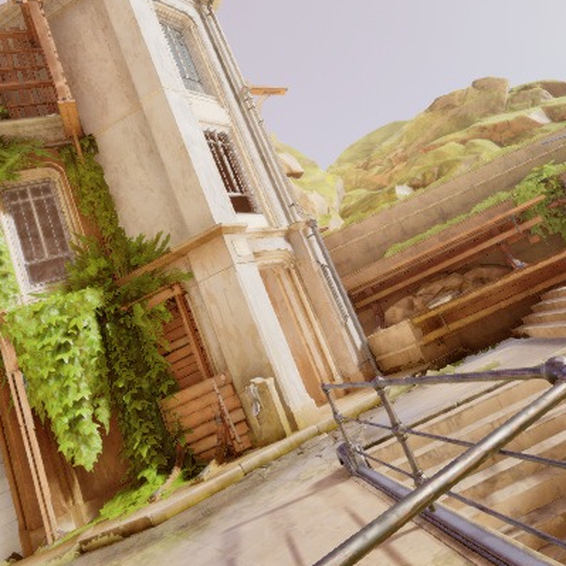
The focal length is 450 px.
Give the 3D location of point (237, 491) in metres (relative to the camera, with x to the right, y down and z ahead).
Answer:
(-0.63, 3.09, 7.39)

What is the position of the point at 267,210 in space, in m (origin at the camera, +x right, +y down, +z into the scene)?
(-0.38, -2.01, 12.21)

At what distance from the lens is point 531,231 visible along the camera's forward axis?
11.8 m

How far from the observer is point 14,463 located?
995cm

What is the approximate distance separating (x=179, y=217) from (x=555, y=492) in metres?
8.83

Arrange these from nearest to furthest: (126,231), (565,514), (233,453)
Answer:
(565,514), (233,453), (126,231)

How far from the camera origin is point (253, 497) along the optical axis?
6.56m

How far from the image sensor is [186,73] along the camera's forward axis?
12.6 metres

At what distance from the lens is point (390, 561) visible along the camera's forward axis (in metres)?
3.08

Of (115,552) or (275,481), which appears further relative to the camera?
(115,552)

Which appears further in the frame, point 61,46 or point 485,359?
point 61,46

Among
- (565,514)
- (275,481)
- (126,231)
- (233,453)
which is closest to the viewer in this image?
(565,514)

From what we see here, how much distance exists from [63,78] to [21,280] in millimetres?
4779

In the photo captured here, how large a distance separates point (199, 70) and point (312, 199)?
23.4ft

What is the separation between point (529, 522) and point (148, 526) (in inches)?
221

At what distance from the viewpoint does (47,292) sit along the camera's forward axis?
1091cm

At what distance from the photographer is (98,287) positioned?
10873mm

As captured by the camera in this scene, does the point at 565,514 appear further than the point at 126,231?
No

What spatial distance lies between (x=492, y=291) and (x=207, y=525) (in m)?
7.31

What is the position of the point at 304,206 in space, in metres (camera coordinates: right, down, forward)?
(0.92, -3.20, 18.26)

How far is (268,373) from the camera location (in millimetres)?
9593

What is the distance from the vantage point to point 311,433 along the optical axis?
8.67 metres

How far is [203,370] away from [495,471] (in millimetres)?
6497
